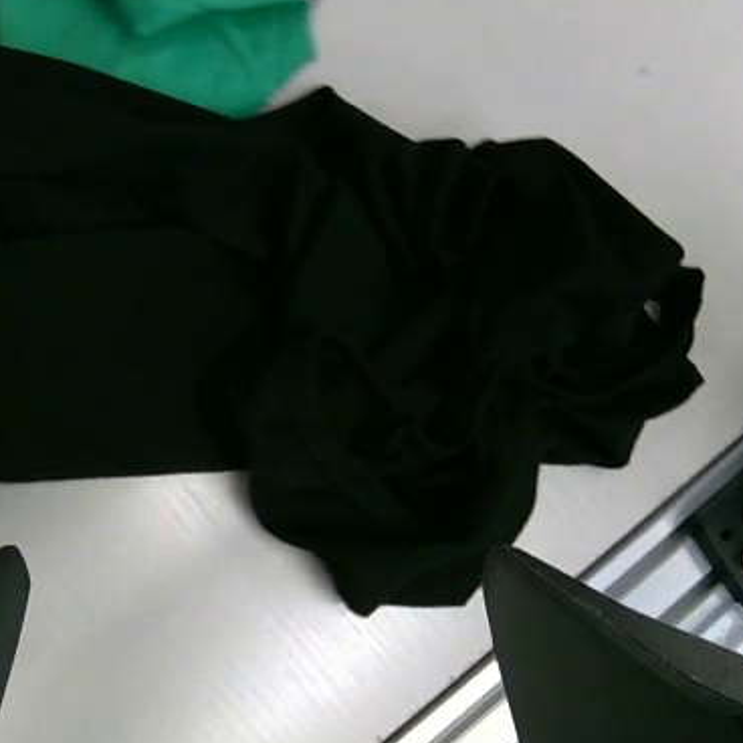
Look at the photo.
**Question:** In this wrist-cam shot, is the adjacent green garment at 178,25 right of the fingers?
**Answer:** no

**Question:** Along the direction of approach, how far does the adjacent green garment at 178,25 lie ahead of the tips (mm)? Digits only.
**Answer:** 245

